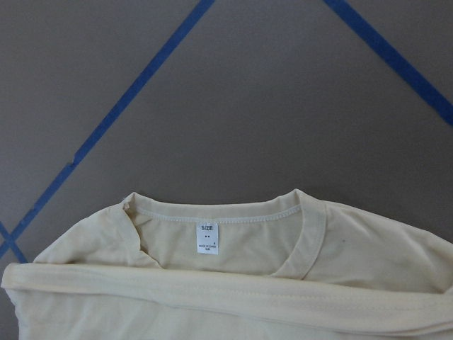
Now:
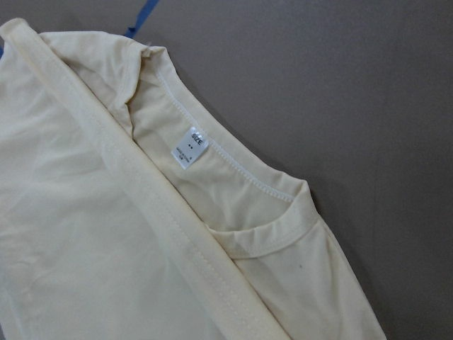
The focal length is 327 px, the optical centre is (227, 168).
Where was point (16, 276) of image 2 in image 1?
out of view
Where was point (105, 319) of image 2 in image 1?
out of view
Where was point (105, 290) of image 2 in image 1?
out of view
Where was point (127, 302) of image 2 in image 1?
out of view
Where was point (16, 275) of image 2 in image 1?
out of view
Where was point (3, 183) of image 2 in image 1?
out of view
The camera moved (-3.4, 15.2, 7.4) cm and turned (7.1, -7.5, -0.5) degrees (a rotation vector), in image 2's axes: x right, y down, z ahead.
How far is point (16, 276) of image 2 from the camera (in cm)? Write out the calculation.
Same point in image 1: out of view, so can't triangulate
Depth ≈ 32.5 cm
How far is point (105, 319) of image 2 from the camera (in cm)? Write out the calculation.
Same point in image 1: out of view, so can't triangulate
Depth ≈ 25.3 cm
